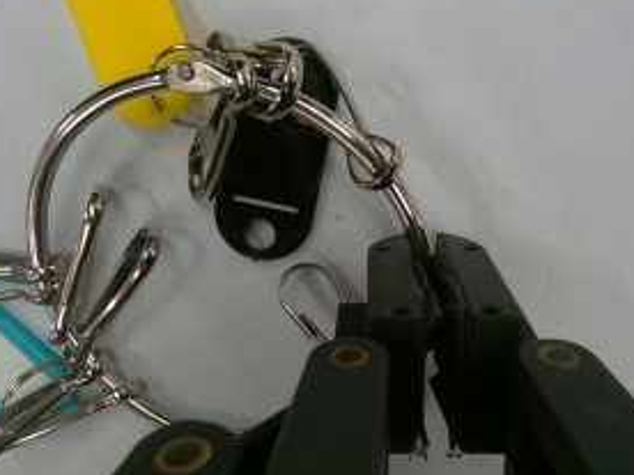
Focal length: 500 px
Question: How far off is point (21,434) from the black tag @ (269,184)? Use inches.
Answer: approx. 3.4 in

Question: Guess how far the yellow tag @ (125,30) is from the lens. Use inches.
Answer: approx. 4.5 in

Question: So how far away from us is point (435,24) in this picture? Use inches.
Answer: approx. 4.1 in

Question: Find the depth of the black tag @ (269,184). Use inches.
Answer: approx. 4.4 in

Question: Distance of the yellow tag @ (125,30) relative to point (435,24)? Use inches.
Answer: approx. 2.6 in

